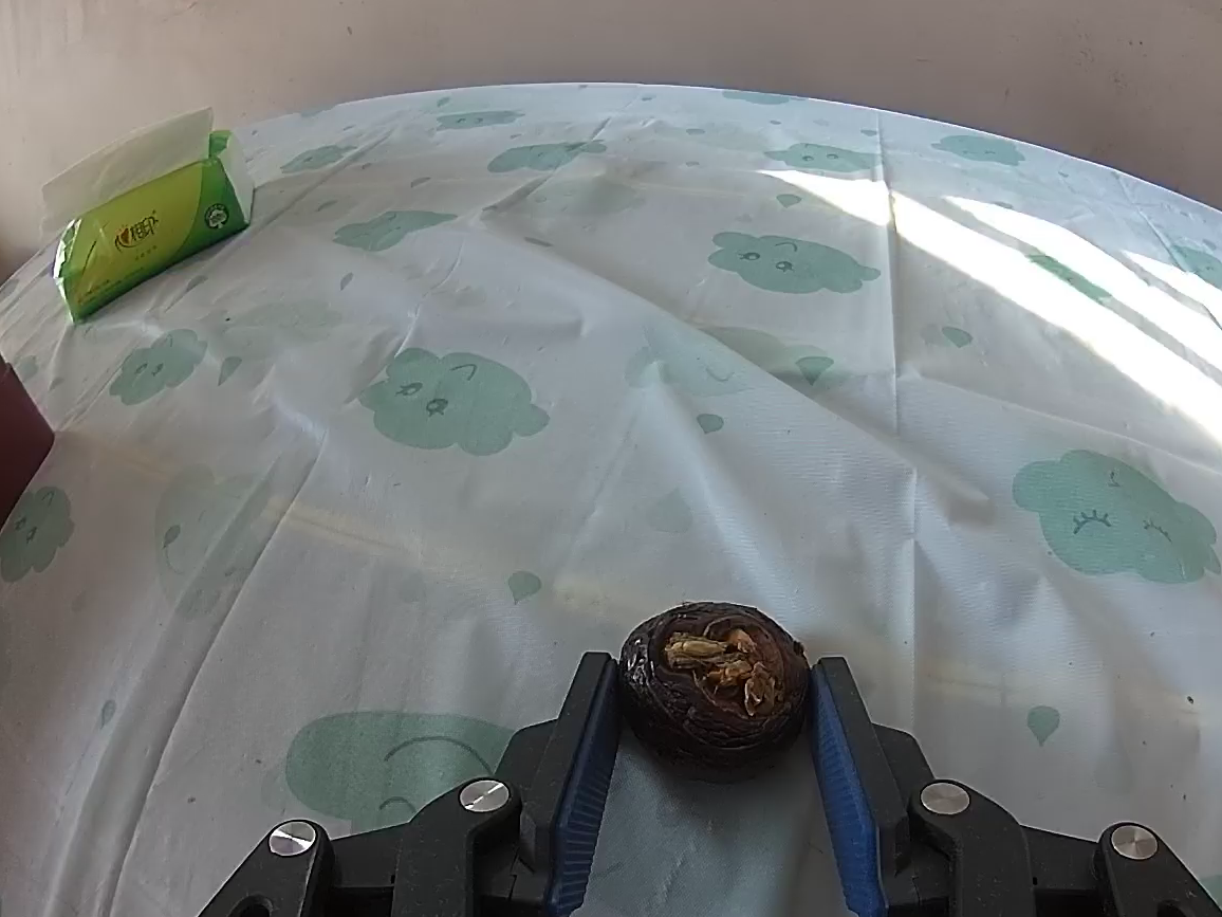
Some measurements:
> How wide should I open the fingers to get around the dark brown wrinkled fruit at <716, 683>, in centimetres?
My estimate is 3.2 cm.
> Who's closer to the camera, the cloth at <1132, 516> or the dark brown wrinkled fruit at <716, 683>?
The dark brown wrinkled fruit is closest.
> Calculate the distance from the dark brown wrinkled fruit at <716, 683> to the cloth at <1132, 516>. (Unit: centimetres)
13.1 cm
